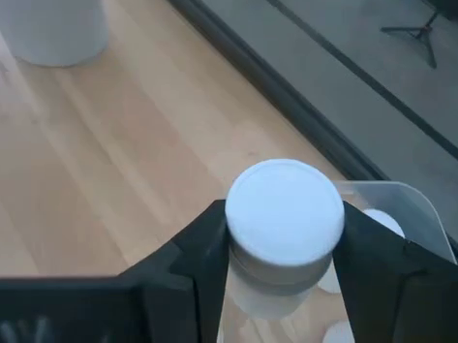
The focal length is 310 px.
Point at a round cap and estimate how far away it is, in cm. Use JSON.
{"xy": [285, 211], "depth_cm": 9.1}
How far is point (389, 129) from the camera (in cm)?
162.3
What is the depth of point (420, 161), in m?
1.56
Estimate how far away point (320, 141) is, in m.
0.30
